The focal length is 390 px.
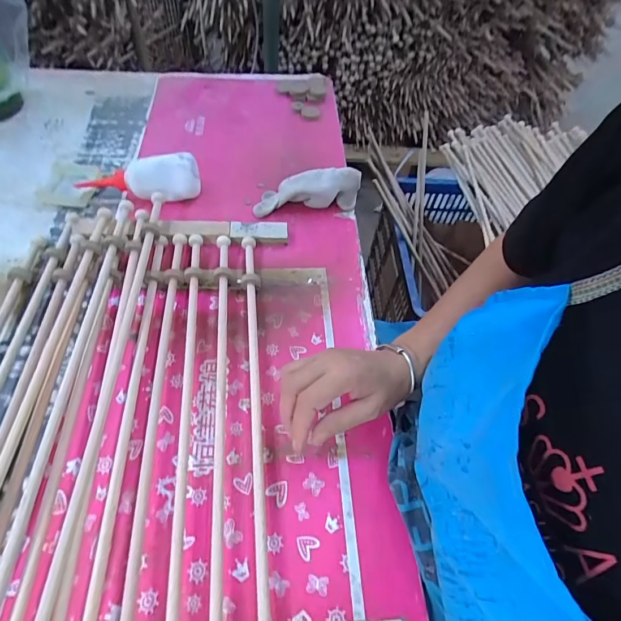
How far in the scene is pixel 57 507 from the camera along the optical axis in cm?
36.3

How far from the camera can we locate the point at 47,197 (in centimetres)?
57.0

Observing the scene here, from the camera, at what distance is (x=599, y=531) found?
18.5 centimetres

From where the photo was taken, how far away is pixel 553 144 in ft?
3.530

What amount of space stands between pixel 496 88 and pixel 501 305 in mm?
1516

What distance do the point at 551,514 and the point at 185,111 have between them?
2.561 feet

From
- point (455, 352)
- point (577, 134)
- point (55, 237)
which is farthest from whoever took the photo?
point (577, 134)

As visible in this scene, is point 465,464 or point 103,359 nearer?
point 465,464

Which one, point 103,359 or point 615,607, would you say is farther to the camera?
point 103,359

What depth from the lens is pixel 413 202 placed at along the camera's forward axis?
107.6 centimetres

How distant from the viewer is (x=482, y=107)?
4.673 ft

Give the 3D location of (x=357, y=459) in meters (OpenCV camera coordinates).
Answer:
(0.048, 0.154, 0.404)

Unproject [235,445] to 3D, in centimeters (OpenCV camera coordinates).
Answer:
(-7.8, 14.0, 40.5)

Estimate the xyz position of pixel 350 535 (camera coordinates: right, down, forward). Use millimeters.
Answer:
(37, 209, 364)

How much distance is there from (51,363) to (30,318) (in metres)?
0.075

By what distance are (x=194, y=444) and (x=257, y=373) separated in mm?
96

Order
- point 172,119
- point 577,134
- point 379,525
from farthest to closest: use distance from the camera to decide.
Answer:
1. point 577,134
2. point 172,119
3. point 379,525

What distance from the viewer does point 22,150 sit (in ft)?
2.099

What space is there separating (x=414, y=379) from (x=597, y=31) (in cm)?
165.6

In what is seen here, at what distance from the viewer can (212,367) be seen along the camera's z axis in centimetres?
45.1

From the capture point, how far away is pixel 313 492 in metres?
0.383

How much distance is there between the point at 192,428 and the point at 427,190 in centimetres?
90.1

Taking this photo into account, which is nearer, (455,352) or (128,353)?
(455,352)
